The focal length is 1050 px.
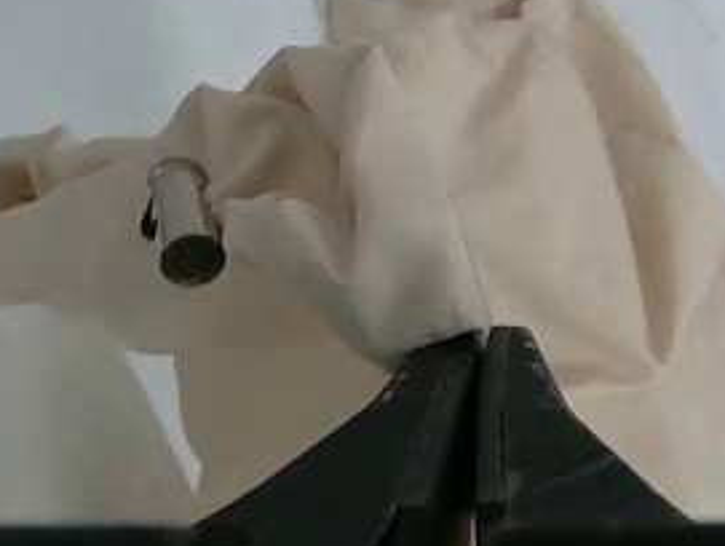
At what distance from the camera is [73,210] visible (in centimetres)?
18.5

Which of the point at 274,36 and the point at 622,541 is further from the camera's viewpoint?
the point at 274,36

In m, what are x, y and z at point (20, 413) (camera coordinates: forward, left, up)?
(0.330, 0.099, -0.041)

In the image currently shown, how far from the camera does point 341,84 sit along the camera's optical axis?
0.158 meters

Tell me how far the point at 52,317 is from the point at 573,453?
27.0 centimetres

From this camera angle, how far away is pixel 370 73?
155 mm

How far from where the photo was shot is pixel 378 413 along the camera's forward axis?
4.24 inches

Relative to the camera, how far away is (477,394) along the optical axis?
11.6 cm

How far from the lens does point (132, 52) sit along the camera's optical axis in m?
0.361

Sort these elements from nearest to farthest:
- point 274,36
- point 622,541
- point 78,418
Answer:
point 622,541, point 78,418, point 274,36

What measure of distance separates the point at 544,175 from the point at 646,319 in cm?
8.4

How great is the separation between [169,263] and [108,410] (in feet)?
0.643

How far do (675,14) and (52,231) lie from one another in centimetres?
41.4

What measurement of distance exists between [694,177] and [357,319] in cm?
36.9

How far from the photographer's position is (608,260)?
0.439 metres

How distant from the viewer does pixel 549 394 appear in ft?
0.366

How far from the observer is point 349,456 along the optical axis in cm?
9.6

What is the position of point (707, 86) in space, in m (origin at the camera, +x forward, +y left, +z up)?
(0.528, -0.181, 0.098)

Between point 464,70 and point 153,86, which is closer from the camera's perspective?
point 153,86

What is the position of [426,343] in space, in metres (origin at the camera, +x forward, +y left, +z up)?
(0.134, -0.008, -0.009)

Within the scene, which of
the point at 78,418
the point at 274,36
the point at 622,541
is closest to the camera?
the point at 622,541

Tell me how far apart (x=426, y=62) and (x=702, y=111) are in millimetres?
191

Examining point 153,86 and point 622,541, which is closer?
point 622,541
